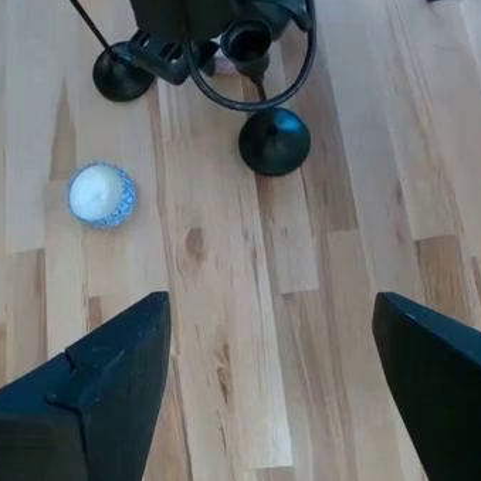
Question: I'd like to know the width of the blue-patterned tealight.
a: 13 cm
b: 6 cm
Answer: b

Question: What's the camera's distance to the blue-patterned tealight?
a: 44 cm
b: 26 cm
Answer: a

